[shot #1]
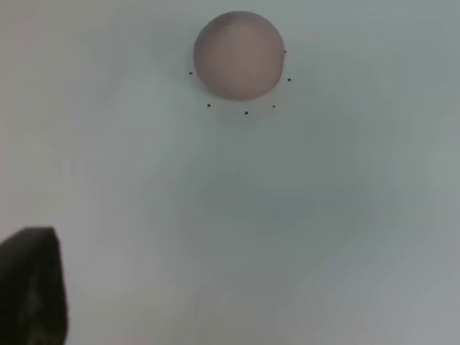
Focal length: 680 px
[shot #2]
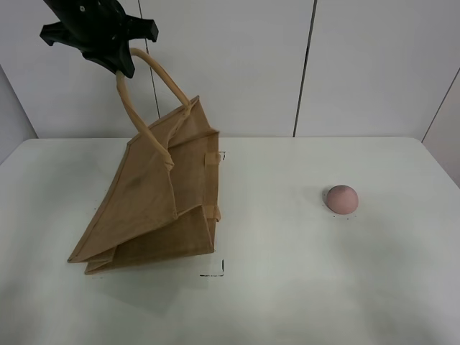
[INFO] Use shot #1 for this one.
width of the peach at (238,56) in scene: 65 millimetres
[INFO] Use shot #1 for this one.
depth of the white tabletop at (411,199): 466 millimetres
